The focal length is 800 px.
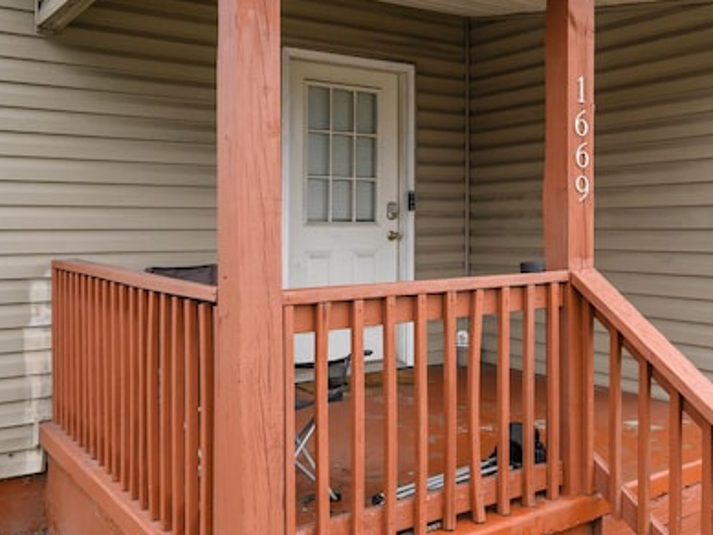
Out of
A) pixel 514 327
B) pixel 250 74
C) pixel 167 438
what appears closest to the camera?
pixel 250 74

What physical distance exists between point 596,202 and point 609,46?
0.85 meters

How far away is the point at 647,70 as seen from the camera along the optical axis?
4.01m

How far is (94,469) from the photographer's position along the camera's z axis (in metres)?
3.02

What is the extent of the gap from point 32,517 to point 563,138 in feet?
9.13

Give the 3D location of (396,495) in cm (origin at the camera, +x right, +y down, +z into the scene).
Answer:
(12, 67, 239)

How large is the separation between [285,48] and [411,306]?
2.32 metres

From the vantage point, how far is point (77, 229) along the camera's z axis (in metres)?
3.64

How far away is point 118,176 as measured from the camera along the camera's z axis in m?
3.72

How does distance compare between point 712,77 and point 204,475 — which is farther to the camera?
point 712,77

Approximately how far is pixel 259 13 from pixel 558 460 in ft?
5.60

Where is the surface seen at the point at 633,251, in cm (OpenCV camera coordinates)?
(148, -8, 418)

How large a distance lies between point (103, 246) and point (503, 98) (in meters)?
2.51

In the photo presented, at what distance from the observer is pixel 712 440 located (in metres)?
2.28

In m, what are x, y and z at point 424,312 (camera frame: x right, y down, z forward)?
(0.20, 0.13, 2.37)

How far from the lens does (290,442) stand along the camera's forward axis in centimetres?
213

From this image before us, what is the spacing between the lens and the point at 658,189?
4017 millimetres

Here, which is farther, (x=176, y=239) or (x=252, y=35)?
(x=176, y=239)

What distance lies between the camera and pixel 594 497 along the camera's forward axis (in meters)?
2.68

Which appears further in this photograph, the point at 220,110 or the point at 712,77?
the point at 712,77

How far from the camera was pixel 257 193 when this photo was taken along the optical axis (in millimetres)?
2074

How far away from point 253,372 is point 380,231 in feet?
8.89

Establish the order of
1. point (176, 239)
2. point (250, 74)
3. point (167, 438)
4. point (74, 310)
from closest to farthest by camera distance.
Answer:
point (250, 74) < point (167, 438) < point (74, 310) < point (176, 239)
